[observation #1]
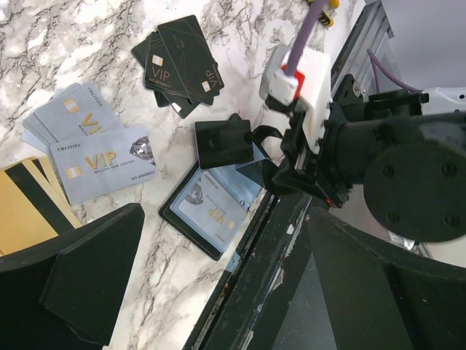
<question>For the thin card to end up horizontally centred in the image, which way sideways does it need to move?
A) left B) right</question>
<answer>B)</answer>
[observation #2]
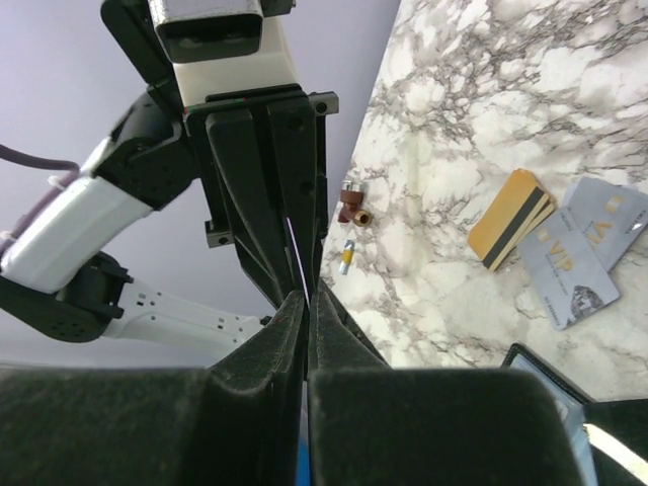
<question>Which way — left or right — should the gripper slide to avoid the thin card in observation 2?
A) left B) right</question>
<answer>A)</answer>
